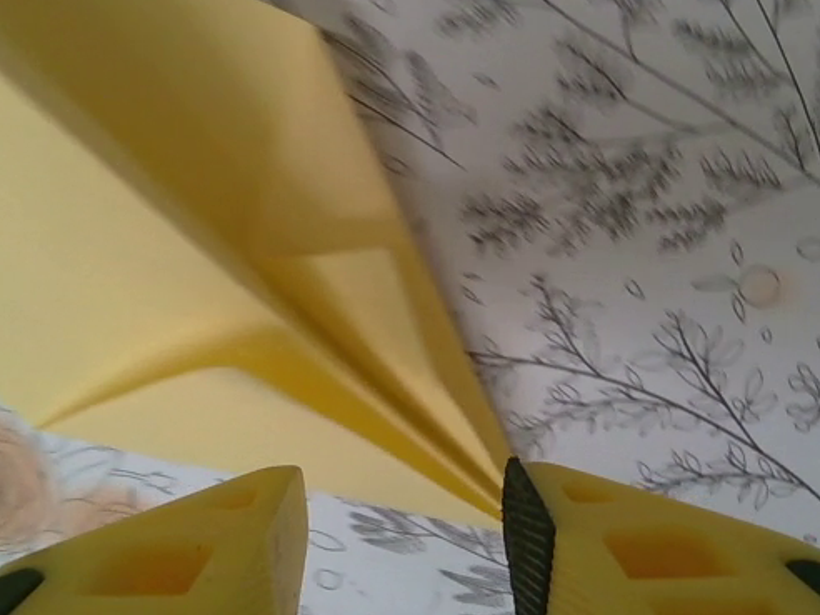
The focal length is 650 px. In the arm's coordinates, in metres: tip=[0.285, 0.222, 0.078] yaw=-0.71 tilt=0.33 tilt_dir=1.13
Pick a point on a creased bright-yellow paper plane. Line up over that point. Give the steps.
Creased bright-yellow paper plane: at (135, 215)
Spot straight below the gripper: (425, 391)
Gap right in the image ≈ -0.047 m
Gap up in the image ≈ 0.039 m
Image right, in the arm's axes = (cos(yaw), sin(yaw)) = (cos(-0.71), sin(-0.71)) = (0.758, -0.652)
Image up, in the arm's axes = (-sin(yaw), cos(yaw)) = (0.652, 0.758)
Move = gap right × image right + gap up × image up = -0.047 × (0.758, -0.652) + 0.039 × (0.652, 0.758) = (-0.010, 0.060) m
Target = tip + move = (0.285, 0.222) + (-0.010, 0.060) = (0.275, 0.282) m
Length of the move = √((-0.010)² + 0.060²) = 0.061 m
Lined up before moving (within 0.02 m)? 0.061 ≥ 0.02, so no
